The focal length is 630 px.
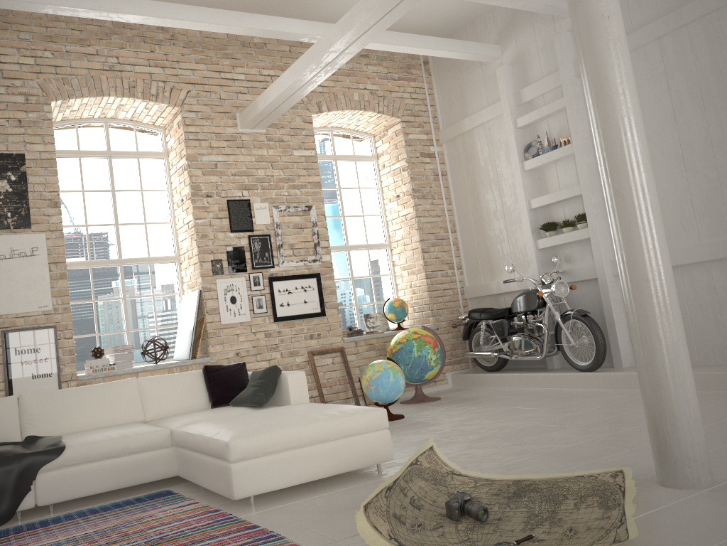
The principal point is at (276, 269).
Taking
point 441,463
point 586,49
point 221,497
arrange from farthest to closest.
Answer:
point 221,497 → point 441,463 → point 586,49

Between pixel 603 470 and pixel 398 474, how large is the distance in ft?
3.78

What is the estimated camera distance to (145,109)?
7.40 m

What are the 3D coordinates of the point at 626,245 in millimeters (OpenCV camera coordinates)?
(1764, -121, 3187)

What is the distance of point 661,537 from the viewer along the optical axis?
249 cm

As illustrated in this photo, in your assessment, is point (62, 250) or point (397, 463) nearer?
point (397, 463)

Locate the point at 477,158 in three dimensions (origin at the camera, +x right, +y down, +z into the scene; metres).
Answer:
(2.71, -1.49, 8.52)

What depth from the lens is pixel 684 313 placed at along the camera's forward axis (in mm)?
6235

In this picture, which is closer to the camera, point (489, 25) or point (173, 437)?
point (173, 437)

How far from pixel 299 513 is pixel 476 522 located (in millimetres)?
977

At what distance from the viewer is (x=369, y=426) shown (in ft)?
13.4

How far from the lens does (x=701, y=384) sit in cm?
559

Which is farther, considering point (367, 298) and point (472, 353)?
point (367, 298)

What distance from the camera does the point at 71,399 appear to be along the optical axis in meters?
5.06

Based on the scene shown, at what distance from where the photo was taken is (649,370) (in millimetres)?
3126

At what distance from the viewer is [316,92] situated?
324 inches

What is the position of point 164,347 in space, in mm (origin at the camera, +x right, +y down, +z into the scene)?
(-1206, 835, 6821)

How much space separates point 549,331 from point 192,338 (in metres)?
4.06

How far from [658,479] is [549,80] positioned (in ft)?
17.9

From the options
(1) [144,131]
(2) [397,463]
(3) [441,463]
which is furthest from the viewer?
(1) [144,131]

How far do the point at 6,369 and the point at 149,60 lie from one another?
12.2 ft

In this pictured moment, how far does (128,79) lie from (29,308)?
2764 millimetres

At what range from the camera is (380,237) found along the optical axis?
30.1 feet
